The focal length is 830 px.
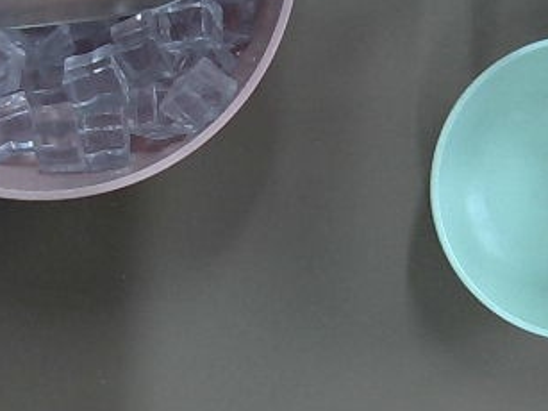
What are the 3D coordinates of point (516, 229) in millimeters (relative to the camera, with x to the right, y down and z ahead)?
(121, 12, 414)

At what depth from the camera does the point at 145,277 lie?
0.409m

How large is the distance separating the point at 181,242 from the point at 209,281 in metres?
0.024

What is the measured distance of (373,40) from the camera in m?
0.423

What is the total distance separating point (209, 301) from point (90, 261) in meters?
0.062

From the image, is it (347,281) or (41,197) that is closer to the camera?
(41,197)

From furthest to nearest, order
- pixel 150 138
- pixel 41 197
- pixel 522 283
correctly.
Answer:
pixel 522 283
pixel 150 138
pixel 41 197

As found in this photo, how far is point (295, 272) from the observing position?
41.3 centimetres

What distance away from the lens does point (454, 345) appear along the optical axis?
16.30 inches

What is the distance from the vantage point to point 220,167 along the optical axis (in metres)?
0.415

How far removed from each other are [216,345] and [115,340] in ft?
0.165

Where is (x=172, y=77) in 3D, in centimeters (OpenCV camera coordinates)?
(-4.4, -5.5, 35.6)

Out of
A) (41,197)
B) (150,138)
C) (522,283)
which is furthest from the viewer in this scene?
(522,283)

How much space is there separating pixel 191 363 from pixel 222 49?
155mm

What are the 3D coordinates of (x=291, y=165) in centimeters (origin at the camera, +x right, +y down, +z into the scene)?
(0.9, -2.0, 41.7)

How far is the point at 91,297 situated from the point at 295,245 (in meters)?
0.104

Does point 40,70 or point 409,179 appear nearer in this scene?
point 40,70

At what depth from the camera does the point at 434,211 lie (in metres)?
0.367

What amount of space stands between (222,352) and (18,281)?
10.7 cm

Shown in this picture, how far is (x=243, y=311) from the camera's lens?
0.410 meters

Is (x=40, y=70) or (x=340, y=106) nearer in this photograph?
(x=40, y=70)

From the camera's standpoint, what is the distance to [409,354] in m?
0.413

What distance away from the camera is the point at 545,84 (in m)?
0.396
